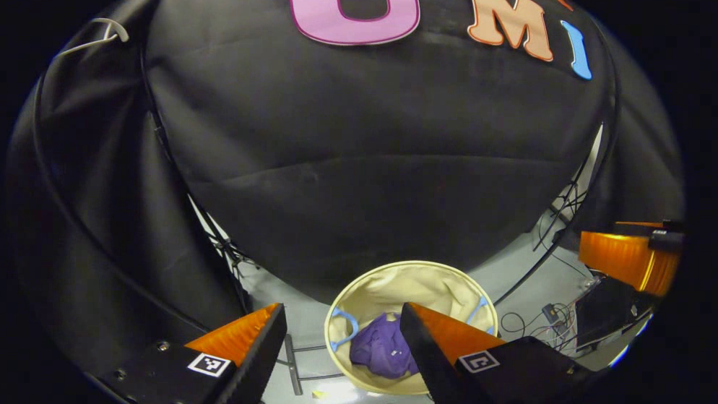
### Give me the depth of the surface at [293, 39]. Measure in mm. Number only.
328

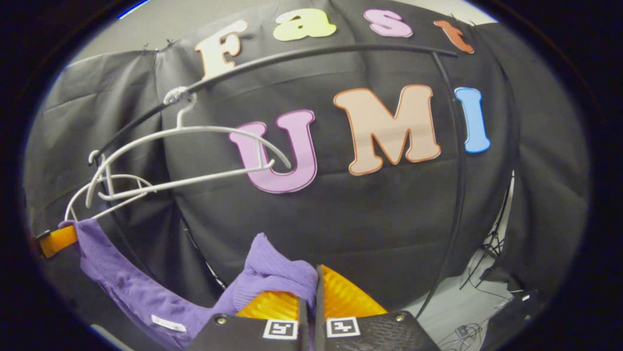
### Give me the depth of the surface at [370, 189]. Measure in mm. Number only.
608

